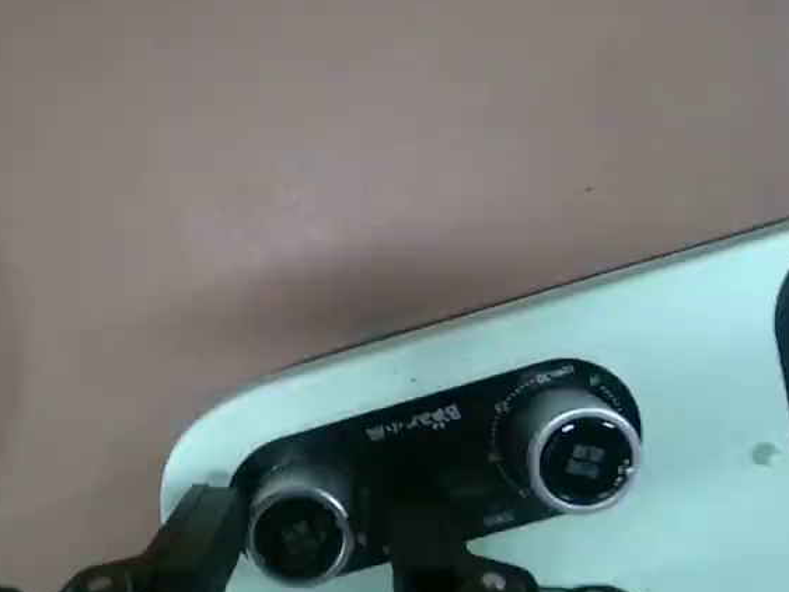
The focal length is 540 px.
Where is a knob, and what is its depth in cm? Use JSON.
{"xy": [300, 532], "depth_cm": 15.6}
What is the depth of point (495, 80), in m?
0.209
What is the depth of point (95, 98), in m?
0.212
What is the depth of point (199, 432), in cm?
17.3
